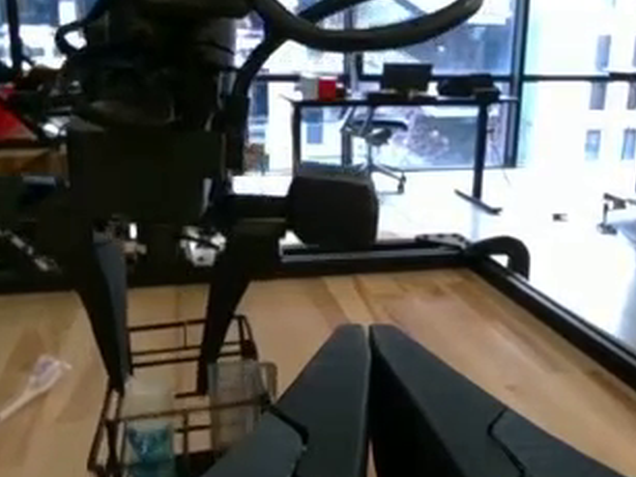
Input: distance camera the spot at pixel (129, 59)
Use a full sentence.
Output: The distance from the camera to the spot at pixel (129, 59) is 0.25 metres.
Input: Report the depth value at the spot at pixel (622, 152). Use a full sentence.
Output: Measured from the camera, the spot at pixel (622, 152) is 4.92 metres away.
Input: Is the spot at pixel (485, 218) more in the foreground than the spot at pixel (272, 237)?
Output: no
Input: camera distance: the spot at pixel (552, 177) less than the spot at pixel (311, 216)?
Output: no
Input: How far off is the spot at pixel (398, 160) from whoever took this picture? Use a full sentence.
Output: The scene depth at the spot at pixel (398, 160) is 4.65 metres.
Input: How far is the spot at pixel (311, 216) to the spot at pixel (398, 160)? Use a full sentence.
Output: The distance separating the spot at pixel (311, 216) and the spot at pixel (398, 160) is roughly 4.41 metres.
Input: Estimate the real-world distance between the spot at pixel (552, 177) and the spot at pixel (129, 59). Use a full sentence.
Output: The spot at pixel (129, 59) lies at a distance from the spot at pixel (552, 177) of about 4.94 metres.
